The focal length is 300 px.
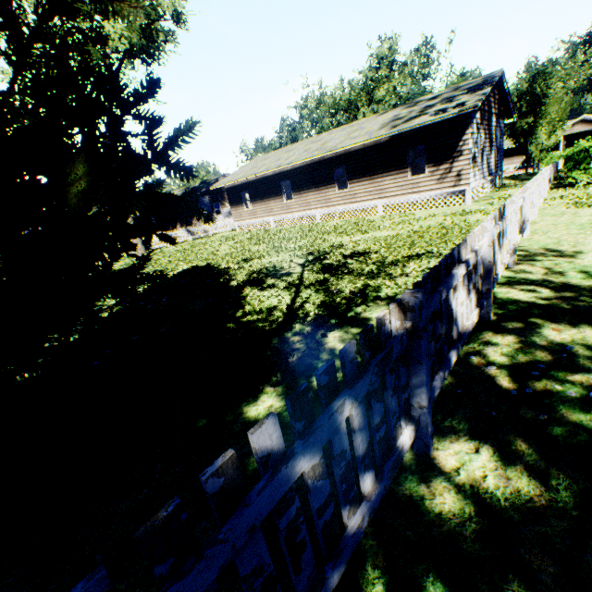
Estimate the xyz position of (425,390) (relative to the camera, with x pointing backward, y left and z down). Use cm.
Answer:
(-226, -99, 72)

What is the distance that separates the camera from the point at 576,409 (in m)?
2.60

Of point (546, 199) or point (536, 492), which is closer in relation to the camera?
point (536, 492)

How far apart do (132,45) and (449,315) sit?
2998cm

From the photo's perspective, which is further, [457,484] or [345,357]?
[457,484]

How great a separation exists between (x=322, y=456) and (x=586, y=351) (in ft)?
11.8

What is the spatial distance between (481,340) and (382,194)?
16.4m

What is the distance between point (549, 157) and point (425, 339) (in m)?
65.7

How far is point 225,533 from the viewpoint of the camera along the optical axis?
0.96 m

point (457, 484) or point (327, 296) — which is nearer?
point (457, 484)

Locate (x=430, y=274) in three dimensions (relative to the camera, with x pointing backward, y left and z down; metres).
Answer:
(-2.50, -1.14, -0.18)

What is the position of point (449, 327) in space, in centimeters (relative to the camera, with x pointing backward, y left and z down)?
(-299, -154, 32)

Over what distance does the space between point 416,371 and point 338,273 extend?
613cm

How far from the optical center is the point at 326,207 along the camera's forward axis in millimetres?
21406

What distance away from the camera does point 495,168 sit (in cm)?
2016

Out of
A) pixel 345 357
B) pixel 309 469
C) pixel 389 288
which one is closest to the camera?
pixel 309 469

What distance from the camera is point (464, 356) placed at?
3.61 m

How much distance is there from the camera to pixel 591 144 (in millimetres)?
13055

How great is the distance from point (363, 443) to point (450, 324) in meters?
1.80

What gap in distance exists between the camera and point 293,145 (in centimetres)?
2667

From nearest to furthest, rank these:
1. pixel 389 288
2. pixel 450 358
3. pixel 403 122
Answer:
1. pixel 450 358
2. pixel 389 288
3. pixel 403 122

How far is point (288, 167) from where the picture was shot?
22.3 m

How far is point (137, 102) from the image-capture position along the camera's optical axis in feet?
4.37
